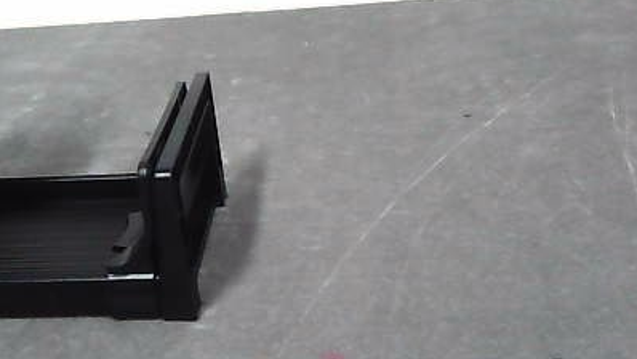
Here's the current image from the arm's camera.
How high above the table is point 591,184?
0.0 cm
